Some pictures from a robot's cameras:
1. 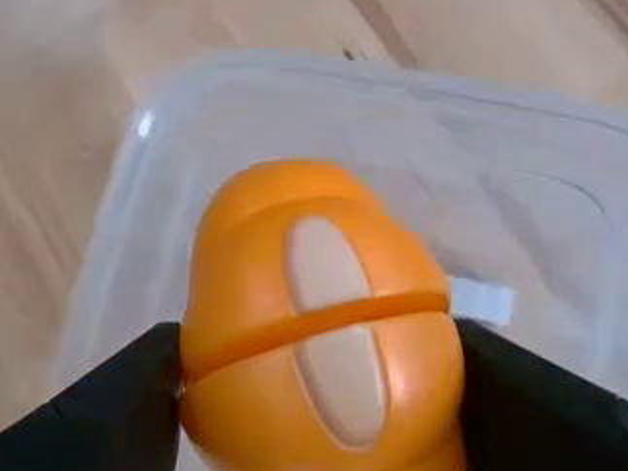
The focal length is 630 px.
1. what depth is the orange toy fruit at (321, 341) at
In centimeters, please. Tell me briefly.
8.0 centimetres from the camera.
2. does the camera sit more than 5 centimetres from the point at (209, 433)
Yes.
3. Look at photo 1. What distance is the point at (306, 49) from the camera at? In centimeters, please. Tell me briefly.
Roughly 23.2 centimetres.
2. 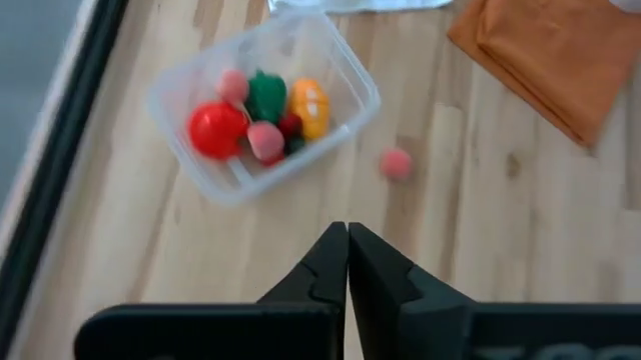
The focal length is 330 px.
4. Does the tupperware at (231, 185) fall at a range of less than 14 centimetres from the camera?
No.
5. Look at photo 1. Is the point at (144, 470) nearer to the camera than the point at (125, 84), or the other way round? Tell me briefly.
I'd say the point at (144, 470).
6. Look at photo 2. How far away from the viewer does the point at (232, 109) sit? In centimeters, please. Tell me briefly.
Approximately 30.0 centimetres.
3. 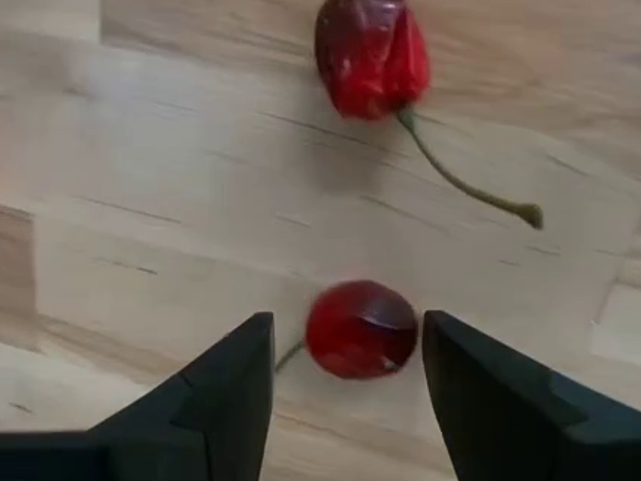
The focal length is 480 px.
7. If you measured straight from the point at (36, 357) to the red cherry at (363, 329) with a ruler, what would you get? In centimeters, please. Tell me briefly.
Somewhere around 10.1 centimetres.
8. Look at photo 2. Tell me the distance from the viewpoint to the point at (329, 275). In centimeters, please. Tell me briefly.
Its depth is about 6.8 centimetres.
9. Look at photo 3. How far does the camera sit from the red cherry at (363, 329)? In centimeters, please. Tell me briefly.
Roughly 10.0 centimetres from the viewpoint.
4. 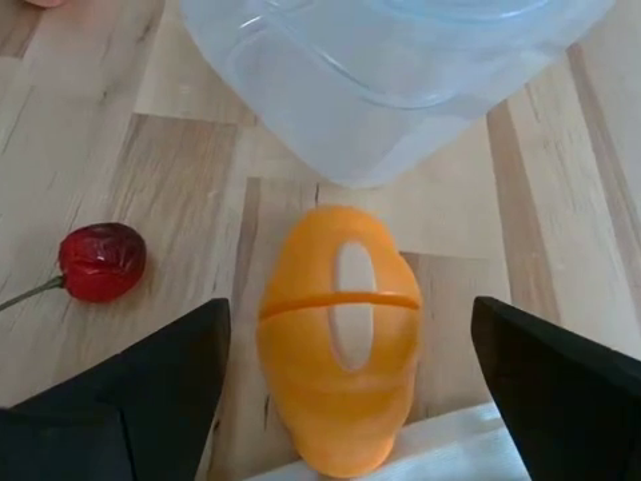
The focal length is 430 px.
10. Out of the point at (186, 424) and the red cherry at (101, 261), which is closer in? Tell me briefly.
It's the point at (186, 424).
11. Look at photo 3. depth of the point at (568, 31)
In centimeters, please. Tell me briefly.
It's roughly 9.0 centimetres from the lens.
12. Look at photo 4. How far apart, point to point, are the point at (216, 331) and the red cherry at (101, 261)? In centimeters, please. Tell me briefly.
Straight line: 4.5 centimetres.
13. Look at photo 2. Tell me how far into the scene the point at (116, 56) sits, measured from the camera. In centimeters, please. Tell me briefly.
33.9 centimetres.
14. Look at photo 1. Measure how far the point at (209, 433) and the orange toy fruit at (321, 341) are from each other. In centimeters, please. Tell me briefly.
approx 2.1 centimetres
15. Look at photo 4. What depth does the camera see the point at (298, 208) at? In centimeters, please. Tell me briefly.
14.7 centimetres from the camera.
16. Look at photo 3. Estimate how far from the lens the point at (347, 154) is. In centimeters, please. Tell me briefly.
Looks like 10.4 centimetres.
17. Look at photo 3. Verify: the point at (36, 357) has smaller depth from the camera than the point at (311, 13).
No.
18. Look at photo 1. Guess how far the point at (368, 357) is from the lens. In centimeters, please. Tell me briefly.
8.0 centimetres.
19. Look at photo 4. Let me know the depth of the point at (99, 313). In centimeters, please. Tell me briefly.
It's roughly 12.4 centimetres from the lens.
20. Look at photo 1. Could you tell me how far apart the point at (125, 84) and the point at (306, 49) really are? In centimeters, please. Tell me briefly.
It's about 7.0 centimetres.
